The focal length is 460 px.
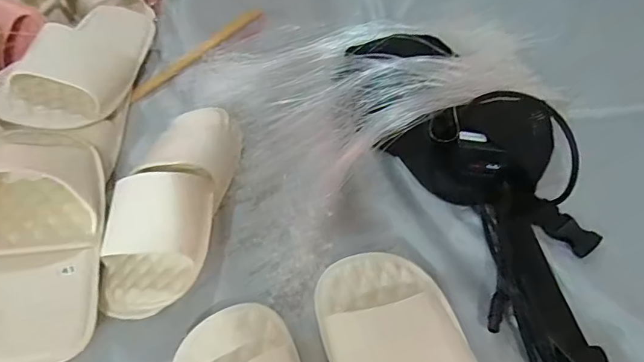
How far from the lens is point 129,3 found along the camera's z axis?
29.17 inches

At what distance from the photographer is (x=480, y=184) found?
1.490 feet

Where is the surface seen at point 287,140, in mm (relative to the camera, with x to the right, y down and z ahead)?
(-37, -45, 512)

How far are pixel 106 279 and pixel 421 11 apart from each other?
1.834 feet

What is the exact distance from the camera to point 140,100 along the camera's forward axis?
61.2cm

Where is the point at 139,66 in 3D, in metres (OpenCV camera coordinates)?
(-0.246, -0.155, 0.629)

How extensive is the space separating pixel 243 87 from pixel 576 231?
1.357ft

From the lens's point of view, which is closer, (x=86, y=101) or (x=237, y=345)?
(x=237, y=345)

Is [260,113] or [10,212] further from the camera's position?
[260,113]

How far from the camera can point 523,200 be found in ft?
1.439

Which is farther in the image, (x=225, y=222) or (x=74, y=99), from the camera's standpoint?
(x=74, y=99)

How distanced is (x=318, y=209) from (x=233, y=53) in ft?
1.045

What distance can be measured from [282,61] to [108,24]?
0.232 metres

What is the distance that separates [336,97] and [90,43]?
312mm

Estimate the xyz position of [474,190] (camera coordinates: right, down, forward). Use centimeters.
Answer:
(15.3, 0.9, 45.4)

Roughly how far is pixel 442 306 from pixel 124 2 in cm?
66.8

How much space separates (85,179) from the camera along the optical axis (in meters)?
0.452

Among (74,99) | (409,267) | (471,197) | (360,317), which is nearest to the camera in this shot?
(360,317)

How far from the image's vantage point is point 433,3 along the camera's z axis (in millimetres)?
700

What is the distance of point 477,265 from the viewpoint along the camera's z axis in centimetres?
41.3

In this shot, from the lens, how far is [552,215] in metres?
0.434

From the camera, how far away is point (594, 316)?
369mm

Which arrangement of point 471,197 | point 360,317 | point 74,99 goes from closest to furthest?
point 360,317
point 471,197
point 74,99
